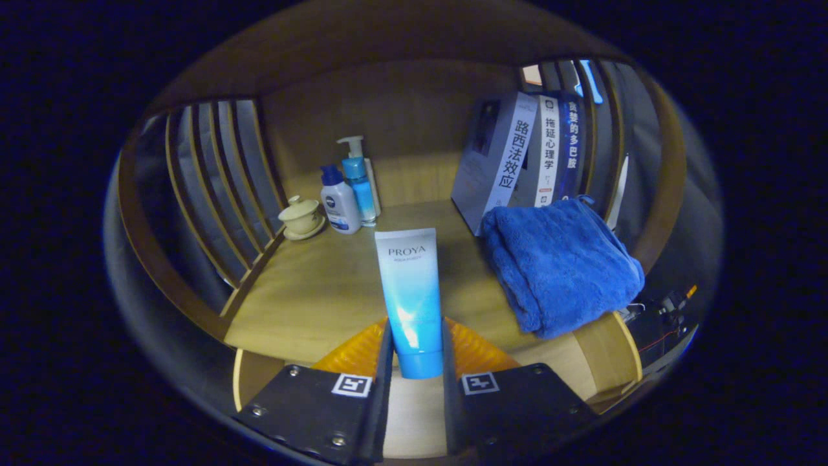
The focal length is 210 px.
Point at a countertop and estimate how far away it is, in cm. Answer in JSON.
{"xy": [310, 291], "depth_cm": 25.0}
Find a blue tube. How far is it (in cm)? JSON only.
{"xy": [409, 291], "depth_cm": 12.2}
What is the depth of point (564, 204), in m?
0.247
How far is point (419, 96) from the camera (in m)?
0.302
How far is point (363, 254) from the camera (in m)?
0.311
